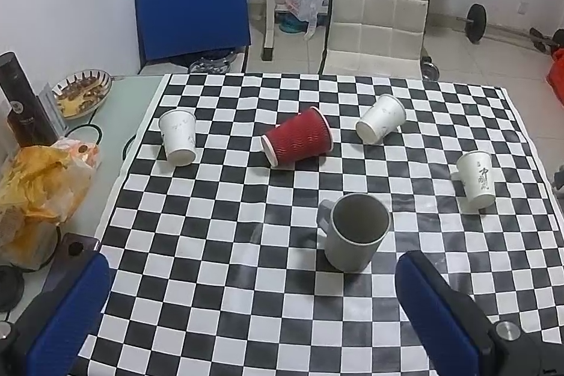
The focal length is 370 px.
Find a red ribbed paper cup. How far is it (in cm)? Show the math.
Location: (298, 136)
Edge pixels: (265, 156), (328, 125)
Span in pixels = sqrt((328 - 265)**2 + (156 - 125)**2) = 70 px
True span ~ 12.1 cm
Depth = focal length * true span / span in pixels = 370 * 12.1 / 70 = 64.0 cm
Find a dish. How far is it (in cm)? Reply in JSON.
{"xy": [80, 94], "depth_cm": 83.1}
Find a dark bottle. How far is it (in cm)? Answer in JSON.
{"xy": [23, 100], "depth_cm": 57.8}
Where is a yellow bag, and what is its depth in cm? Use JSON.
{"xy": [41, 203], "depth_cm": 45.3}
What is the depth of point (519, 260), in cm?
49.5
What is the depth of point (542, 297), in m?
0.439
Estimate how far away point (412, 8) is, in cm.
126.9
